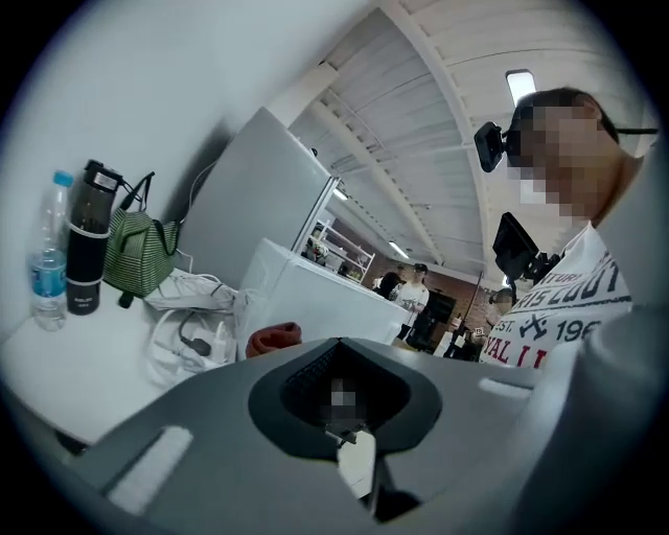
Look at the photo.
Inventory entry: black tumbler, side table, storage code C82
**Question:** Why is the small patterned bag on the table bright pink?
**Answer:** It isn't pink; it's green.

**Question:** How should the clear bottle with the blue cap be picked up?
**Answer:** Gently, around its middle, keeping it upright

**Question:** Depth reading at the surface at x=361, y=243?
**Answer:** 475.0 cm

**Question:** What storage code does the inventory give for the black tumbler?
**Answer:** The storage code for the black tumbler is C82.

**Question:** Tell me which of the surface at x=316, y=128 and the spot located at x=274, y=338 is more distant from the lens.
**Answer:** the surface at x=316, y=128

**Question:** Could you check if the surface at x=428, y=203 is closer to the camera than 190 cm? Yes or no?
**Answer:** no

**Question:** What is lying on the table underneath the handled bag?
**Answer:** White cables and a power strip

